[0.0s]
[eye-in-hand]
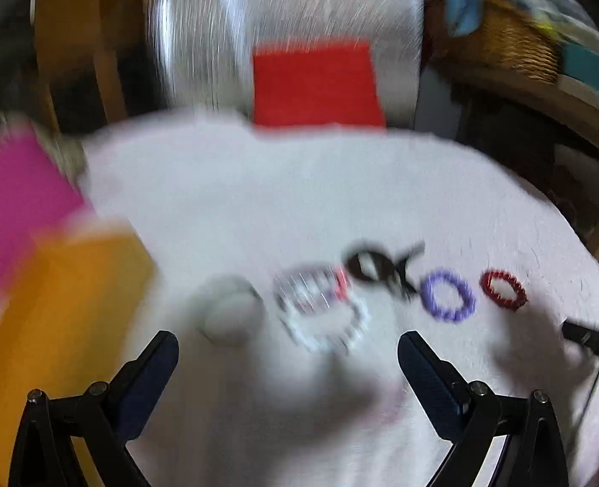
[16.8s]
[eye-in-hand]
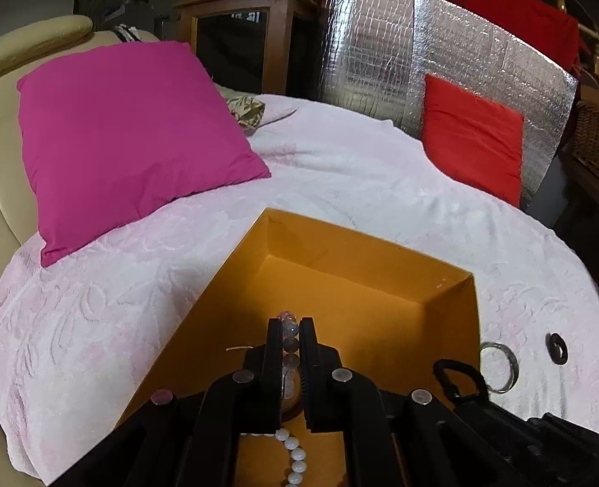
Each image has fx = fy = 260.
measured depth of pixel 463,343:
165 millimetres
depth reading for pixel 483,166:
629 millimetres
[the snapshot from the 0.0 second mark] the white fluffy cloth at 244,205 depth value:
356 millimetres
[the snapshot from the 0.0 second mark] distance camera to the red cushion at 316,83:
698 millimetres
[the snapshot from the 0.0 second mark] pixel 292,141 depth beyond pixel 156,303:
346 millimetres
